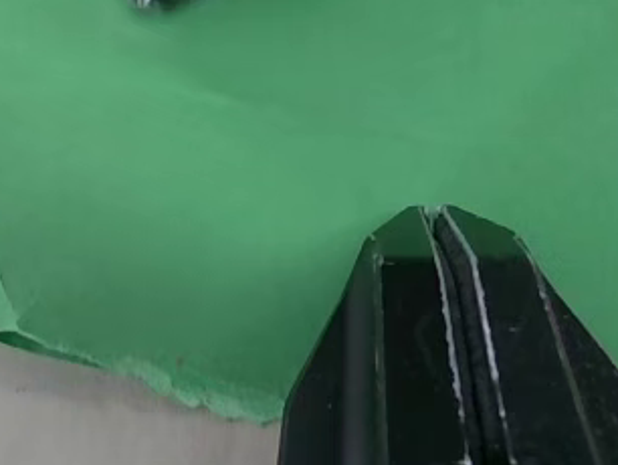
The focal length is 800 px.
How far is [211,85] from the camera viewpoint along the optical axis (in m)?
0.108

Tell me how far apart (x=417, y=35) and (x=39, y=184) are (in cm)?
5.5

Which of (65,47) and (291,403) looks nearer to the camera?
(291,403)

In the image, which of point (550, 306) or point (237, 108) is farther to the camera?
point (237, 108)

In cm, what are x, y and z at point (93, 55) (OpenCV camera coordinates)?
(-3.0, -2.5, 11.1)

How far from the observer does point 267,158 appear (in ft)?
0.337

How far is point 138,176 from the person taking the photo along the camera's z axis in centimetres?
10.1

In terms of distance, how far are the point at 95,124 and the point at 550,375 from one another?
68 mm

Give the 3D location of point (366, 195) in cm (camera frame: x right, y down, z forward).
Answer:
(0.7, -0.5, 10.0)

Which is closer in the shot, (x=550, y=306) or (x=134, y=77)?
(x=550, y=306)

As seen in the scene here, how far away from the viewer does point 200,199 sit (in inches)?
3.93

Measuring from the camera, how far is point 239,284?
3.72 inches

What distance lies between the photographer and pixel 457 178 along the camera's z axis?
0.100 meters

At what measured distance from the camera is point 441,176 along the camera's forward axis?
10.0 centimetres

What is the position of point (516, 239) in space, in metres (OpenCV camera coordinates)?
(0.021, 0.001, 0.079)

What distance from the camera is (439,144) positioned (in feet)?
0.335

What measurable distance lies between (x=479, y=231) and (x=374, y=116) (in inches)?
1.20

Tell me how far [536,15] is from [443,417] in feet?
0.234

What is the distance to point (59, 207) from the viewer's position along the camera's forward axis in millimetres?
99

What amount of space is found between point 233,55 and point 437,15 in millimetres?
30
